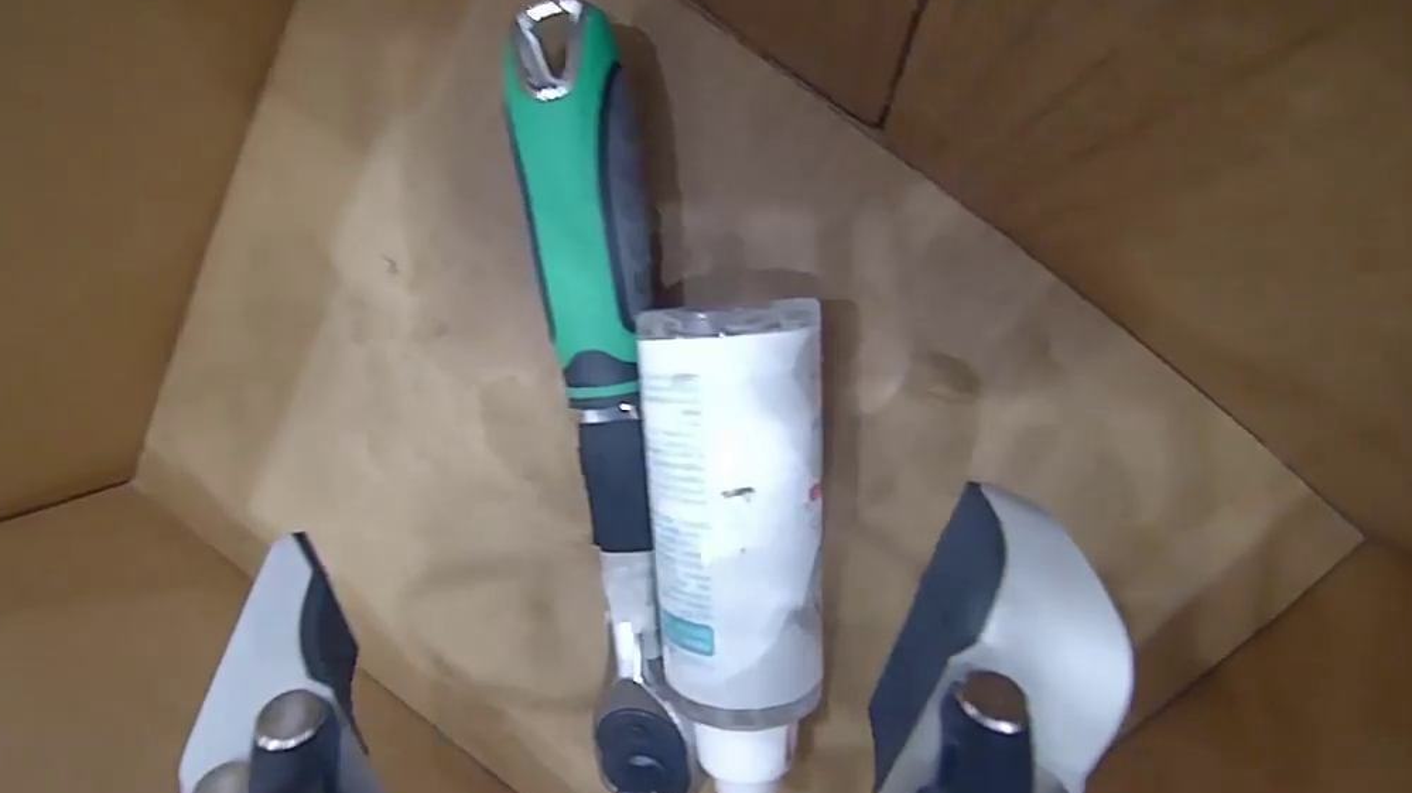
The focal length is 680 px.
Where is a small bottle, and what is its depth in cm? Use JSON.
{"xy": [731, 383], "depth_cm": 14.4}
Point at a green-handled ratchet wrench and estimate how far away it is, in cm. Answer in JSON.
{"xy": [574, 134], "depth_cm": 14.4}
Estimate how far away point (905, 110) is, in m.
0.125
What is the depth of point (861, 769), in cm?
20.0
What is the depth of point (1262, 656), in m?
0.153
